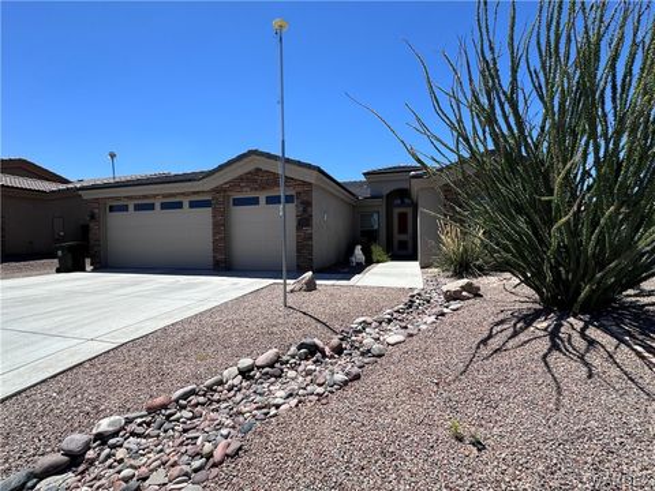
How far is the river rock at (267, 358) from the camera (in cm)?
393.9
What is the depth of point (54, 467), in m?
2.537
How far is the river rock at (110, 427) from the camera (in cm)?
290.0
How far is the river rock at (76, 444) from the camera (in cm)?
270.1
